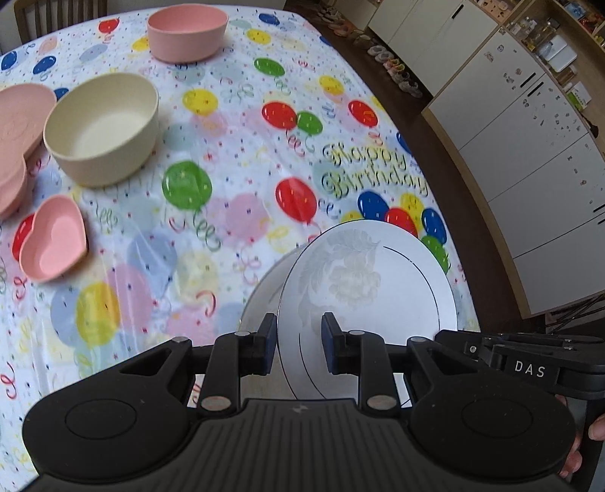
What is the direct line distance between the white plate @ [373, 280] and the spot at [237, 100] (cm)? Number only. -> 24.8
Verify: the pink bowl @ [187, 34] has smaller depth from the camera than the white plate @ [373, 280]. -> No.
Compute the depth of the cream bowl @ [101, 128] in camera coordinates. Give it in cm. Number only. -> 21.8
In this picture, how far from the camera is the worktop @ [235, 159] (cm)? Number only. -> 25.5
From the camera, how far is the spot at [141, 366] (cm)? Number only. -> 7.5
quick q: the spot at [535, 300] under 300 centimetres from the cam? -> Yes.
